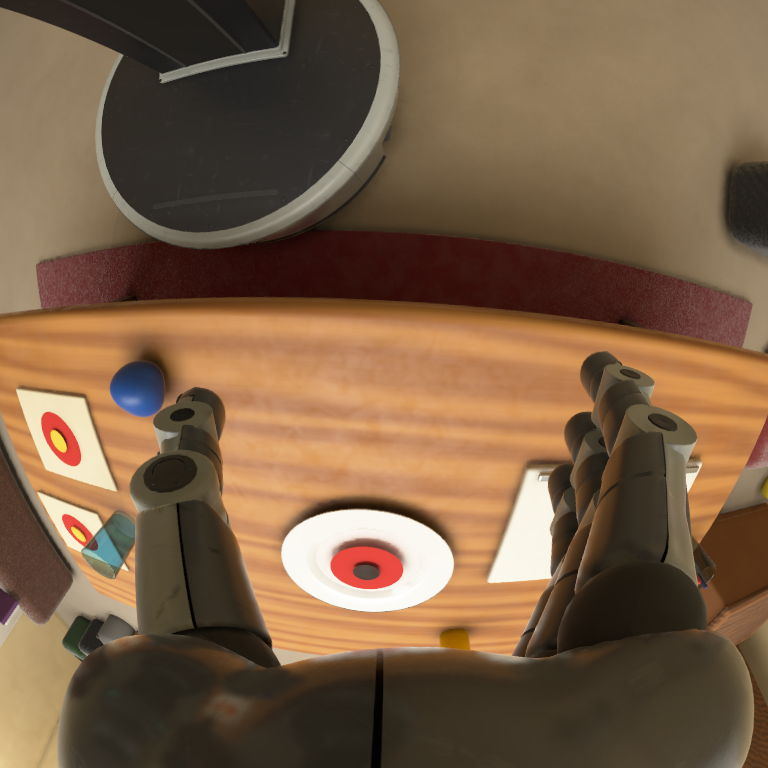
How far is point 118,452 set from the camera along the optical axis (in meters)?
0.45

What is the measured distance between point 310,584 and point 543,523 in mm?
374

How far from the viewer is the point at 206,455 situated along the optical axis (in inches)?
4.43

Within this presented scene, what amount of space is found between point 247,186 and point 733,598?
6.004 ft

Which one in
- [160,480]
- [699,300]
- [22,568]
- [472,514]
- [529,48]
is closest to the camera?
[160,480]

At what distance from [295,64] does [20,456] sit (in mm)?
926

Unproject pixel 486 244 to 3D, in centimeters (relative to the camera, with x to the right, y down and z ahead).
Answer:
(22.5, -30.6, 73.6)

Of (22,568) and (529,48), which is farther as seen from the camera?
(22,568)

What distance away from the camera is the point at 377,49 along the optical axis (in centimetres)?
39.0

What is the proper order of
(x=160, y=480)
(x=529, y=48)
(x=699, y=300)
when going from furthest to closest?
(x=699, y=300) > (x=529, y=48) > (x=160, y=480)

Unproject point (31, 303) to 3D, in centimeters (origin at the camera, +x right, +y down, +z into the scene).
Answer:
(-124.6, -28.5, 83.0)

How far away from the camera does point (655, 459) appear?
0.06 meters

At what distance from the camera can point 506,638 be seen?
24.56 inches

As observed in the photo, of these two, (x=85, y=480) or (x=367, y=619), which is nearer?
(x=85, y=480)

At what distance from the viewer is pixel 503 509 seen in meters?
0.46

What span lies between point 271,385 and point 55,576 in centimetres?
237.8

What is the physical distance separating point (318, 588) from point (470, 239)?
745 mm

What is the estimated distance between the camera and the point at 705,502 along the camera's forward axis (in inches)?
18.18

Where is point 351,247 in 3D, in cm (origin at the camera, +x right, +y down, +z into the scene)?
(-7.1, -29.8, 75.3)

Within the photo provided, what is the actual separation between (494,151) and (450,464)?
676mm

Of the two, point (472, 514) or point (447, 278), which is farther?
point (447, 278)

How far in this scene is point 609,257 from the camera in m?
0.74

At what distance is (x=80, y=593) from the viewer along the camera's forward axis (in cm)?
168.1
